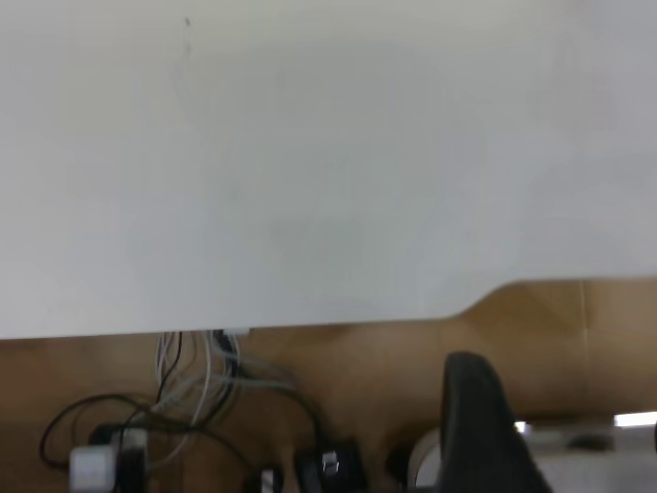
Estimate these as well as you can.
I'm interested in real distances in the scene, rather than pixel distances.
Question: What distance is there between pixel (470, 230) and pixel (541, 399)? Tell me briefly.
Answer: The straight-line distance between pixel (470, 230) and pixel (541, 399) is 647 mm.

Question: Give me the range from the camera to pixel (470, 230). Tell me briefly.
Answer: The camera is separated from pixel (470, 230) by 470 mm.

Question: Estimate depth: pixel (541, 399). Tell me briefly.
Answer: The range from the camera to pixel (541, 399) is 1019 mm.

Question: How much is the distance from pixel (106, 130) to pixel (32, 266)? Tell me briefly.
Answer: The distance separating pixel (106, 130) and pixel (32, 266) is roughly 115 mm.

